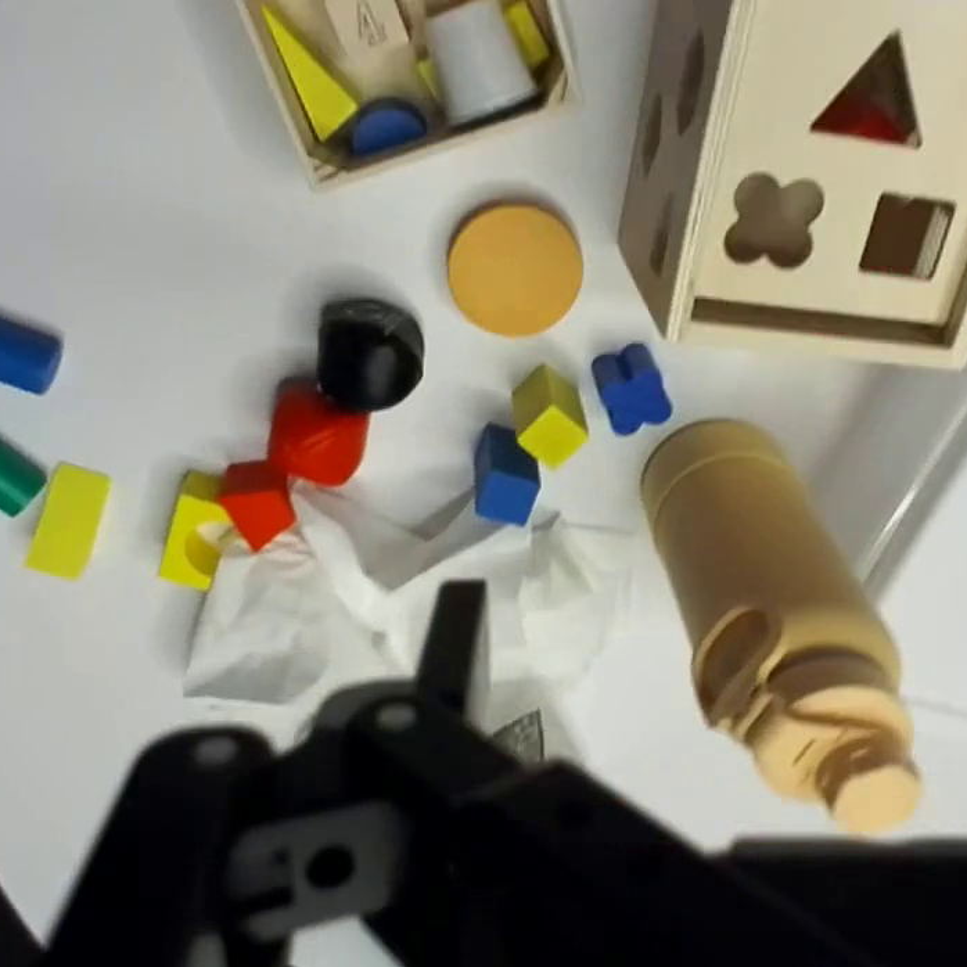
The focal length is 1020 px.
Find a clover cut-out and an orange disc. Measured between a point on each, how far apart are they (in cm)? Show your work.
Clover cut-out: at (777, 209), depth ≈ 42.7 cm
Orange disc: at (513, 251), depth ≈ 52.8 cm
Offset in the image plane ≈ 11.7 cm
Depth offset = 52.8 - 42.7 = 10.1 cm
Total distance = √(offset in the image plane² + depth offset²) = √(11.7² + 10.1²) = 15.5 cm
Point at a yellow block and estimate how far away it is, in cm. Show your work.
Location: (69, 521)
Edge pixels: (53, 574), (86, 469)
Size in pixels = √((86 - 53)² + (574 - 469)²) = 110 px
True size ≈ 6.4 cm
Depth = focal length × true size / size in pixels = 1020 × 6.4 / 110 = 59.3 cm
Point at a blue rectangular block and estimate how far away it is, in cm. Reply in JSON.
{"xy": [507, 473], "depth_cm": 54.7}
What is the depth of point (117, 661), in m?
0.656
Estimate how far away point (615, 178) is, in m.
0.533
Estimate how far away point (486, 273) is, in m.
0.531
